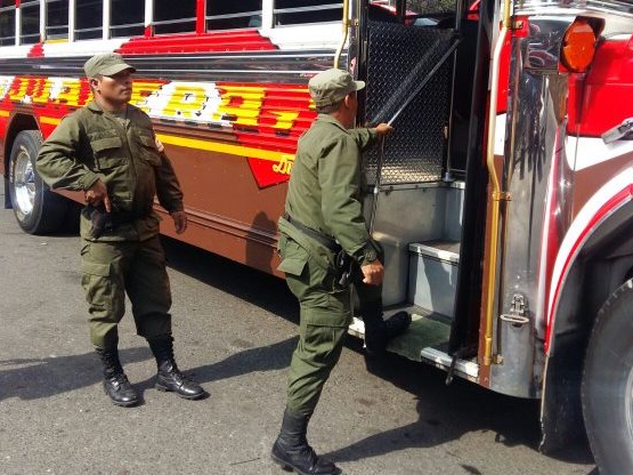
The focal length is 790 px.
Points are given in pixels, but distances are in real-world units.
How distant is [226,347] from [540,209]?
2421 millimetres

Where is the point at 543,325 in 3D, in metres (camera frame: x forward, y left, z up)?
(3.06, -0.89, -0.34)

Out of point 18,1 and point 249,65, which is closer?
point 249,65

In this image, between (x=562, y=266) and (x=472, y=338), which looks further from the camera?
(x=472, y=338)

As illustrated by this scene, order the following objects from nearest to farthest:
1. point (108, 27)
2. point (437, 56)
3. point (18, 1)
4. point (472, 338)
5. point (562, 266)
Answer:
1. point (562, 266)
2. point (472, 338)
3. point (437, 56)
4. point (108, 27)
5. point (18, 1)

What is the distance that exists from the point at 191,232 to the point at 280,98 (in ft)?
4.42

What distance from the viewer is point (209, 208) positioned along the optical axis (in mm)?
5095

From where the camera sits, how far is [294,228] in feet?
10.9

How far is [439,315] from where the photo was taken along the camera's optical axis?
4.14 metres

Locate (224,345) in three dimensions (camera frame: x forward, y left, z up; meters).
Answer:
(4.84, 0.57, -0.66)

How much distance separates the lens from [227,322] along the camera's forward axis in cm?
526

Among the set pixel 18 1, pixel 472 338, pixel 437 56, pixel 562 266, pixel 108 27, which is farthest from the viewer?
pixel 18 1

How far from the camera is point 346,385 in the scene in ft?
13.9

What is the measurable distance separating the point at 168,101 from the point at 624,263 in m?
3.40

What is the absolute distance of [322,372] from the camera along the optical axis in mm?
3225

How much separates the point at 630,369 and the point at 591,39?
1.18 meters

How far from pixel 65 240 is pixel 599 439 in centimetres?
584

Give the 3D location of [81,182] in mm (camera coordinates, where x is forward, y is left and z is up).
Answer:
(3680, 1094, 258)

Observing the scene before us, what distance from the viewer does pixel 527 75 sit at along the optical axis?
116 inches

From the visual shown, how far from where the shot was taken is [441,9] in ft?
16.3

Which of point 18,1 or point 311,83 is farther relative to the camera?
point 18,1

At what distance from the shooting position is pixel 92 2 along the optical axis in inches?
243

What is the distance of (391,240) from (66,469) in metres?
1.93
